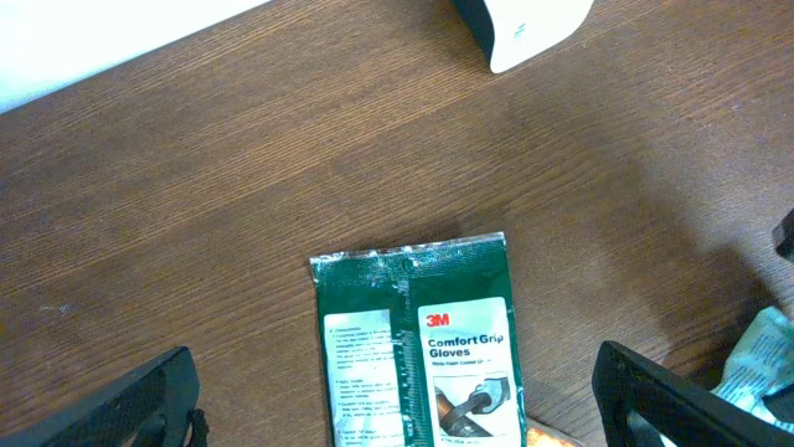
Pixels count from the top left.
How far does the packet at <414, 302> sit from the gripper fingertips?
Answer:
About 19.0 cm
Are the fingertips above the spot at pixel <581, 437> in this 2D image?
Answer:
Yes
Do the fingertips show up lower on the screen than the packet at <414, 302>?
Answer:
Yes
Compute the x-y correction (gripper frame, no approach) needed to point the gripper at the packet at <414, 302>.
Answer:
Right 1.2 cm, down 10.2 cm
